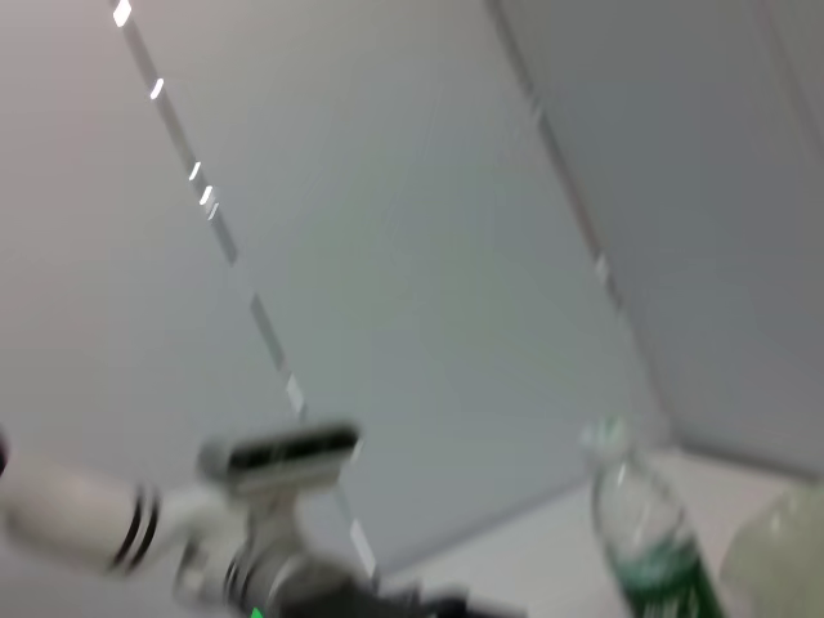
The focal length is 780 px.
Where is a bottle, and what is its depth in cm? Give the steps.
Pixel: (639, 518)
Edges: (601, 543), (684, 510)
Span in pixels = √((684 - 601)² + (543 - 510)²) = 89 px
True span ≈ 5.7 cm
Depth = focal length × true span / span in pixels = 780 × 5.7 / 89 = 50.0 cm
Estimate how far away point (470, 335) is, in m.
0.908
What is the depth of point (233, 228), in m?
0.853
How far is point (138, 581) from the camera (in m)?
0.827
